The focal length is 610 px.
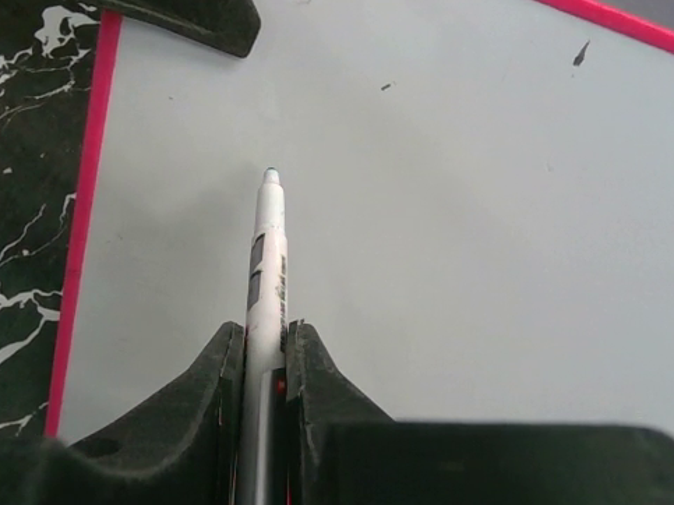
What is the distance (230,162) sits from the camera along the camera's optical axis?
8.39 inches

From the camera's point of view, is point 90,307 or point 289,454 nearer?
point 289,454

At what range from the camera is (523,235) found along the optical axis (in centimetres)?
24.5

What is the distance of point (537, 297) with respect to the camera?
0.867ft

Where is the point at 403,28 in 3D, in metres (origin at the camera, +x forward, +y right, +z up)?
(0.193, 0.021, 0.070)

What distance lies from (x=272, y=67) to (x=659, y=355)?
219 millimetres

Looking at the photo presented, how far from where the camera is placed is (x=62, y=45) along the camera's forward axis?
15.45 inches

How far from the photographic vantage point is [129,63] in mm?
185

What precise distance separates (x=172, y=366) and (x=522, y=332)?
0.161 m

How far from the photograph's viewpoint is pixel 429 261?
250mm

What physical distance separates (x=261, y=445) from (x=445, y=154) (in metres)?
0.142

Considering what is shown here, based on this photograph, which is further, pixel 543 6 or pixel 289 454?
pixel 543 6

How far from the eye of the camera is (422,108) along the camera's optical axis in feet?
0.686

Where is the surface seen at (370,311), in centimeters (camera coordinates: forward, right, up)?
(26.4, 1.4, -2.6)

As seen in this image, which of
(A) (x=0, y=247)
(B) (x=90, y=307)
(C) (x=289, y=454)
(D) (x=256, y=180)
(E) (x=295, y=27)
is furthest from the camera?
(A) (x=0, y=247)

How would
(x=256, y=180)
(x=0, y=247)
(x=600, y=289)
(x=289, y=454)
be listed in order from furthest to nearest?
1. (x=0, y=247)
2. (x=600, y=289)
3. (x=256, y=180)
4. (x=289, y=454)

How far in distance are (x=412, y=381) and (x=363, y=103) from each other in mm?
145

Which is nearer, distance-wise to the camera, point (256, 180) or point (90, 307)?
point (256, 180)

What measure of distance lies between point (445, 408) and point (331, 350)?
0.071 metres

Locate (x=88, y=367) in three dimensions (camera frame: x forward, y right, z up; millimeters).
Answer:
(263, -112, -52)

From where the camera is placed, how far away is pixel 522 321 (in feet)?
0.895

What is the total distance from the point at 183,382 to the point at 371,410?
0.111 ft

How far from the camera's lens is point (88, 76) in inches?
15.52
